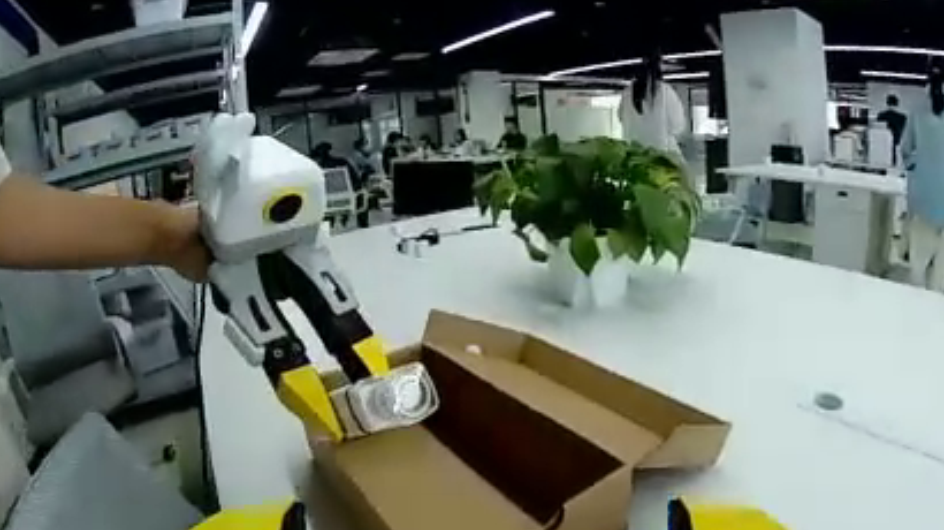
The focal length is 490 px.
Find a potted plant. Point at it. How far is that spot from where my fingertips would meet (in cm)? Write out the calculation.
Where the fingertips would meet: pixel (527, 491), depth ~ 12.8 cm
Potted plant: pixel (599, 203), depth ~ 72.5 cm
Ahead = object depth - fingertip depth = 72.5 - 12.8 = 59.7 cm
Right of the fingertips ~ 16.2 cm
Down from the fingertips ~ -19.2 cm
Straight-line distance = sqrt(ahead**2 + right**2 + down**2) = sqrt(59.7**2 + 16.2**2 + (-19.2)**2) = 64.8 cm
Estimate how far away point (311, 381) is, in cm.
25.8
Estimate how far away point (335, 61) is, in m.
5.490
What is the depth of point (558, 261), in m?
0.820
